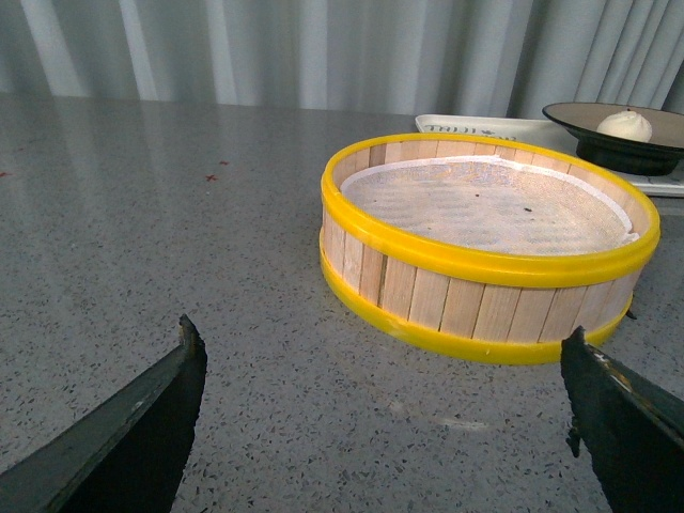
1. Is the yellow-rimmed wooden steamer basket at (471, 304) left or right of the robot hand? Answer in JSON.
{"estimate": "right"}
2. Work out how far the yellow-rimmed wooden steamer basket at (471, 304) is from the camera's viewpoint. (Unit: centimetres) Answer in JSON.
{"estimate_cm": 21.6}
